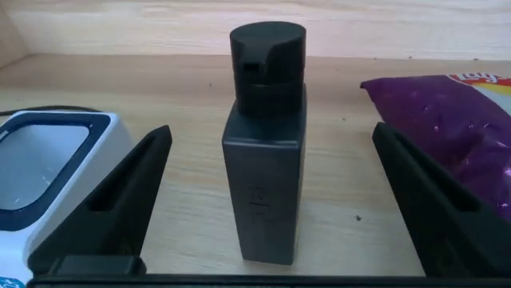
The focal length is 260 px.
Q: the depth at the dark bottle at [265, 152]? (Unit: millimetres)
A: Approximately 102mm.
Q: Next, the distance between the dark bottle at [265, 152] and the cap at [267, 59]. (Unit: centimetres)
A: Approximately 3.5cm.
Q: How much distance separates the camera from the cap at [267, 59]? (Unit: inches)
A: Approximately 3.7in.
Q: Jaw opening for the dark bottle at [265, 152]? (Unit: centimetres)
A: Approximately 3.2cm.
